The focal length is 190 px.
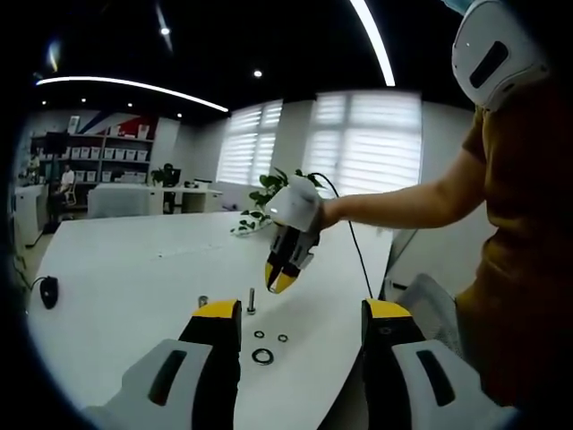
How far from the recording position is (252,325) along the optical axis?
315 millimetres

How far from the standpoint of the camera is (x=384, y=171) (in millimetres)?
2272

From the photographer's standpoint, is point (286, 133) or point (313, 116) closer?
point (313, 116)

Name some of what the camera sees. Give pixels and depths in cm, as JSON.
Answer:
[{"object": "small bolt", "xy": [252, 300], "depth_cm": 34.7}]

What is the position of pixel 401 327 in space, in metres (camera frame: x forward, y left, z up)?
(0.069, -0.051, -0.051)

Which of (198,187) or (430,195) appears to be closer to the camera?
(430,195)

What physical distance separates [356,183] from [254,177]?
6.376 feet

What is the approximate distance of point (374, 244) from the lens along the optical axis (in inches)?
46.11

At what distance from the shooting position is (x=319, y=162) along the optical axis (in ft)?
9.061

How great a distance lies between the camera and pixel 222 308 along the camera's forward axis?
0.296ft

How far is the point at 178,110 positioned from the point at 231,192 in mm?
3100

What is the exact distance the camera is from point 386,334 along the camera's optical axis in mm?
67

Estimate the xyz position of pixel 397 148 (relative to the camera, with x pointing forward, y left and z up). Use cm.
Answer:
(215.2, -137.0, 95.9)

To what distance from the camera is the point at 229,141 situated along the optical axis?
392.7cm

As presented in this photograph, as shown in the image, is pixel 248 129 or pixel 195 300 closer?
pixel 195 300

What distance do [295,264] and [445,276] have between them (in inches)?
97.20

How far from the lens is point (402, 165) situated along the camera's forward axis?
2.136 m

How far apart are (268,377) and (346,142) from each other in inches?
110.17
